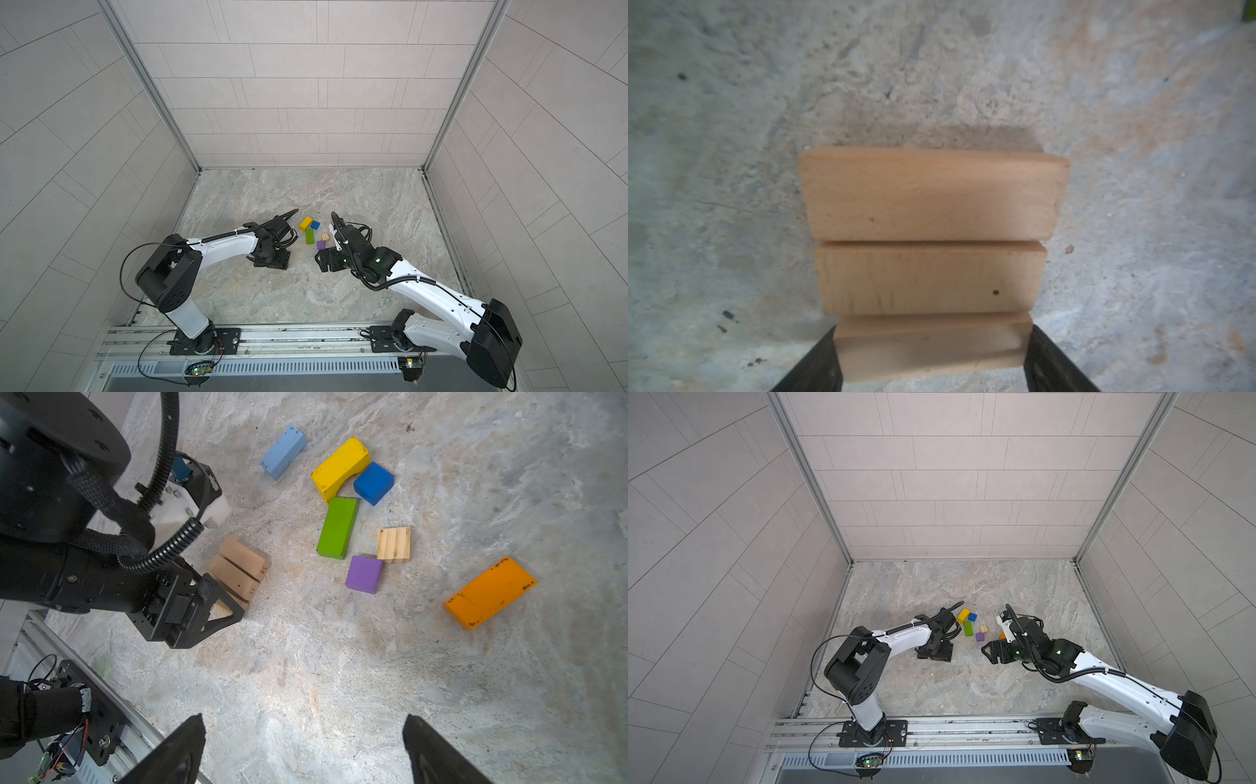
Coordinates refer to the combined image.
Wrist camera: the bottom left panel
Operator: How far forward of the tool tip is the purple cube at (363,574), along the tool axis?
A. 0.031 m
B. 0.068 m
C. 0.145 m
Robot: C
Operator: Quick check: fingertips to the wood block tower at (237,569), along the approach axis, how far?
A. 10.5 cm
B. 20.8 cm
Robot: B
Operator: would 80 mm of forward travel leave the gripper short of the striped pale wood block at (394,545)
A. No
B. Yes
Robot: B
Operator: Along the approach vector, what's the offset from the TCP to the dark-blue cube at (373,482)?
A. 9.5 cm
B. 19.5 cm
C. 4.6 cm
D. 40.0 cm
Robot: B
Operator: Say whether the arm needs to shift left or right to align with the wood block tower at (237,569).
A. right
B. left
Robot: B
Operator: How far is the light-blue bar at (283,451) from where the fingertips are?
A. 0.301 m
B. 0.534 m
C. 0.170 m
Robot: A
